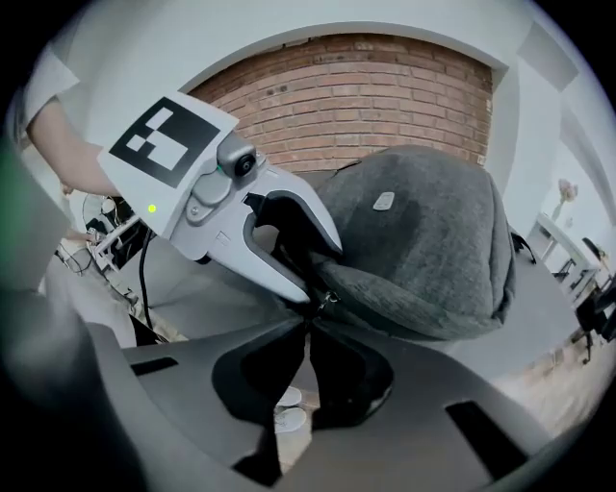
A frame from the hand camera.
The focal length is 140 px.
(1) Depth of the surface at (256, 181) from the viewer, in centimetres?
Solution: Roughly 12.2 centimetres.
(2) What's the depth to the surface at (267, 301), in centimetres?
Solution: About 16.8 centimetres.
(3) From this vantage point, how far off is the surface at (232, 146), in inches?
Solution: About 3.8 inches from the camera.
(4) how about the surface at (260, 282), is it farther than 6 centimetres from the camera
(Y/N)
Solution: Y
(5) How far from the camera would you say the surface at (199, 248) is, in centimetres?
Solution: Estimated at 10.3 centimetres.
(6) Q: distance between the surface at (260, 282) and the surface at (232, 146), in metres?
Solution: Best guess: 0.115 metres.
